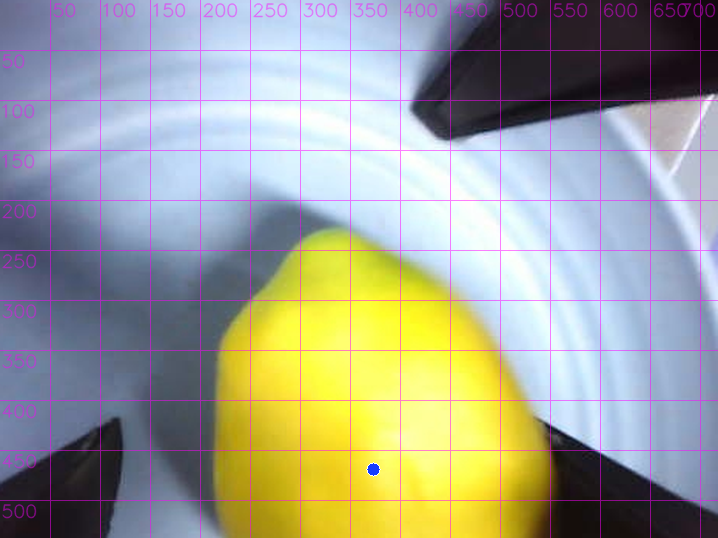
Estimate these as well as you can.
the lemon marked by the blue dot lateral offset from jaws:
Right: 0.2 inches
